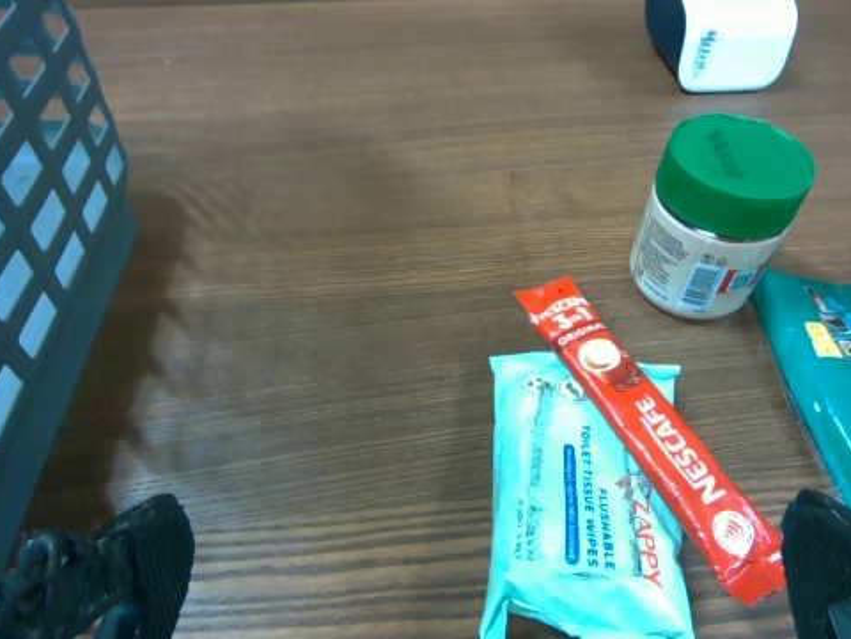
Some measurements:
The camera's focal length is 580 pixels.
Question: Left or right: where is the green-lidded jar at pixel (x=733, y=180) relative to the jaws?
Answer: right

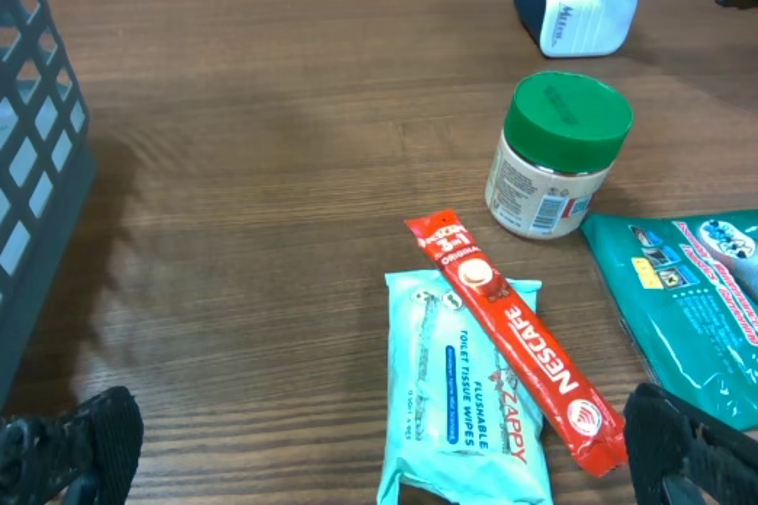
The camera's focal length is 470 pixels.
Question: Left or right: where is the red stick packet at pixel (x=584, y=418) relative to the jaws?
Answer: right

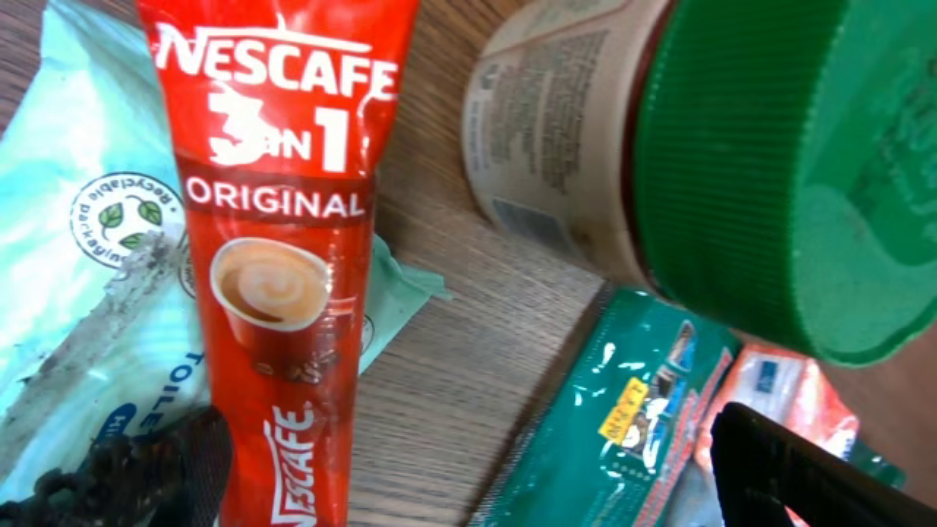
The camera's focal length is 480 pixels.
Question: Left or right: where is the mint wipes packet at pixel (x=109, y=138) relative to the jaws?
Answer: left

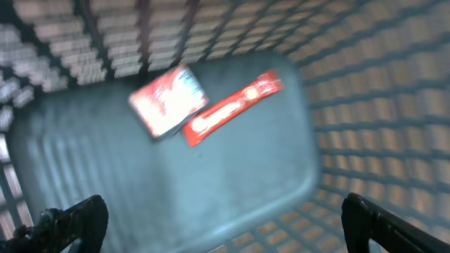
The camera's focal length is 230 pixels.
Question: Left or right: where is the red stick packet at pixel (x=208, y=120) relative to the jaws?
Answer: left

